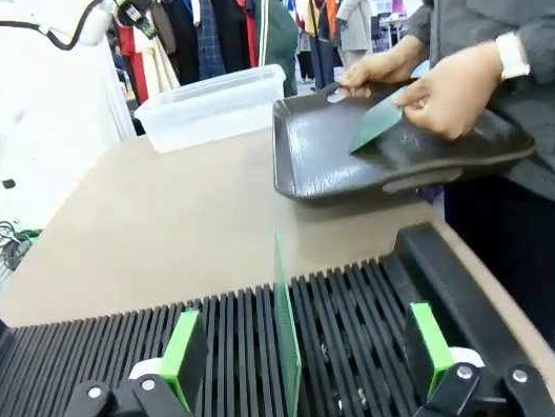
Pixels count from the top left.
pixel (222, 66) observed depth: 182.1 cm
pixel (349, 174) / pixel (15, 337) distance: 40.5 cm
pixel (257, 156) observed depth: 64.3 cm
